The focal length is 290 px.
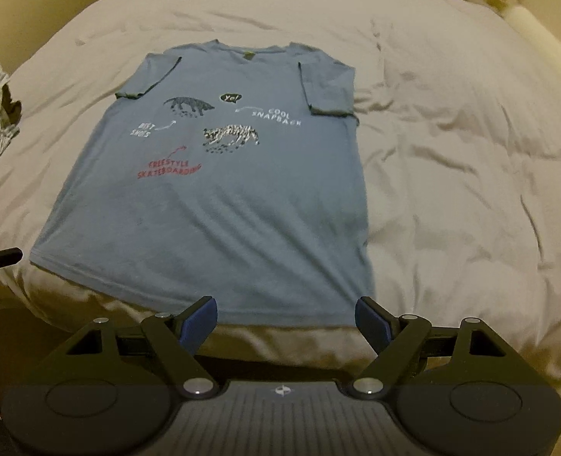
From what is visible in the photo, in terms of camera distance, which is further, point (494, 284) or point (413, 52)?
point (413, 52)

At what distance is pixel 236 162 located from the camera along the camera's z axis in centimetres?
38.5

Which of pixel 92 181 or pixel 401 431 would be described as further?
pixel 92 181

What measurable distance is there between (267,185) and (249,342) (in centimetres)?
19.9

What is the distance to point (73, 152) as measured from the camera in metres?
0.397

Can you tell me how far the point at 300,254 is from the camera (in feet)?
1.103

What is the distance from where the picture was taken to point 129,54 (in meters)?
0.539

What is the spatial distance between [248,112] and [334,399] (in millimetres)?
462

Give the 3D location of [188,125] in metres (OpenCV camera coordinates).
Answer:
(-0.146, -0.163, 0.419)

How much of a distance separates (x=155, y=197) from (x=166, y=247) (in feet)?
0.245

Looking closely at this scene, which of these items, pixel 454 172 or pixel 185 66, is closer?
pixel 454 172

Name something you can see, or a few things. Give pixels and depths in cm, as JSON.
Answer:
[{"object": "bed", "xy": [478, 150], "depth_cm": 43.0}, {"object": "blue T-shirt", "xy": [217, 192], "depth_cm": 36.1}]

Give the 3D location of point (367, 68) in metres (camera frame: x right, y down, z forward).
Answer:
(0.187, -0.353, 0.536)

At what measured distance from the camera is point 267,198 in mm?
361

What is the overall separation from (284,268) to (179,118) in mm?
301

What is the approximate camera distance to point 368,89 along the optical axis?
1.623 ft

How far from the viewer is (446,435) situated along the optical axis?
0.036 meters

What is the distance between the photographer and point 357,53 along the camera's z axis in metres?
0.566
